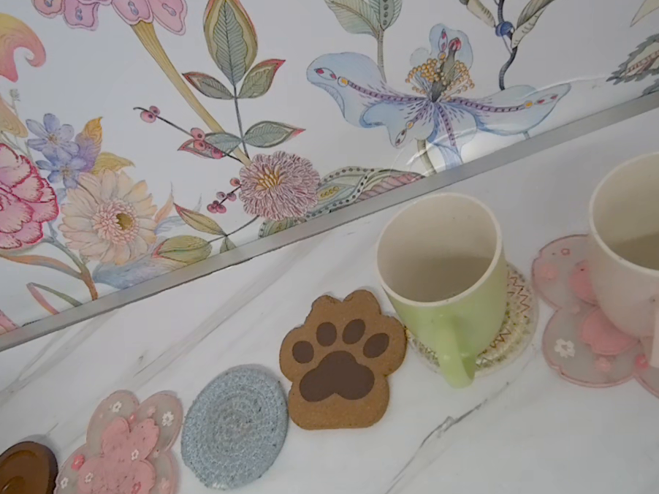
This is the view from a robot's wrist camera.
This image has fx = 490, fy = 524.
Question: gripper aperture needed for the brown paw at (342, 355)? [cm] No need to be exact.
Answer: 11 cm

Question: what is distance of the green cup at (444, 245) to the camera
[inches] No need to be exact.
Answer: 14 in

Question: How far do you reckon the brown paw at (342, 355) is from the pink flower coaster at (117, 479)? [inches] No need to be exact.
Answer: 10 in

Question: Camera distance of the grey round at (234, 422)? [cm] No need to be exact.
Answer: 44 cm

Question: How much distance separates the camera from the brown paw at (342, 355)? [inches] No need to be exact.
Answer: 17 in

